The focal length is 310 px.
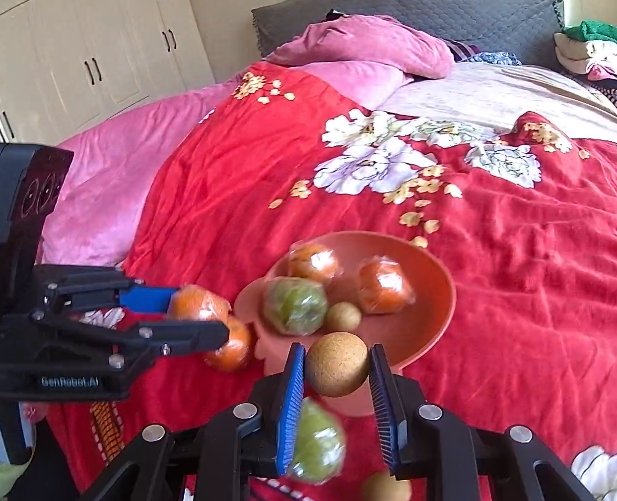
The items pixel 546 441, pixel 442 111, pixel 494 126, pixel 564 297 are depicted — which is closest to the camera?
pixel 546 441

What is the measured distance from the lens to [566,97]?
1.861 ft

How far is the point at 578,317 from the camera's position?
14.9 centimetres

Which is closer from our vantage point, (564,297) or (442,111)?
(564,297)

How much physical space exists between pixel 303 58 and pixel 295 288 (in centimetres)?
85.8

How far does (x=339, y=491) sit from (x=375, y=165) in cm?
35.4

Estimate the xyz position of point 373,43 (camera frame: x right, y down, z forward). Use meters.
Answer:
(0.173, -0.624, 0.742)

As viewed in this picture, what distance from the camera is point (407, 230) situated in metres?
0.274

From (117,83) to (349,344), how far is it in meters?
2.623

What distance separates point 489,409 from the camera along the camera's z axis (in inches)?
5.04

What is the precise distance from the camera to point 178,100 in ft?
1.595

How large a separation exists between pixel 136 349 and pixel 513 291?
241 mm

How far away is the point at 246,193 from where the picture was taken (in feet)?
1.389

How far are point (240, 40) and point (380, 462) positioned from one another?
2.822 m

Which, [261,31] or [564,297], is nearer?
[564,297]

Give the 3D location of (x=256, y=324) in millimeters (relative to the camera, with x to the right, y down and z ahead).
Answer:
(-39, 54, 220)

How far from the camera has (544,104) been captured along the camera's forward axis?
55.4cm

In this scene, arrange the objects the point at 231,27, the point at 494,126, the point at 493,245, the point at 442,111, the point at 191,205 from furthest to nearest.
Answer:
1. the point at 231,27
2. the point at 442,111
3. the point at 494,126
4. the point at 191,205
5. the point at 493,245

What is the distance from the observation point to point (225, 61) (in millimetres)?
2331

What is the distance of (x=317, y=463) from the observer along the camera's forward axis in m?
0.127

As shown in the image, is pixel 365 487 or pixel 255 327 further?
pixel 255 327

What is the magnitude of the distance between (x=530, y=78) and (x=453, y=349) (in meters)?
1.248

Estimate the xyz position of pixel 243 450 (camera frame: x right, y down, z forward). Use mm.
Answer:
(-18, 50, 64)
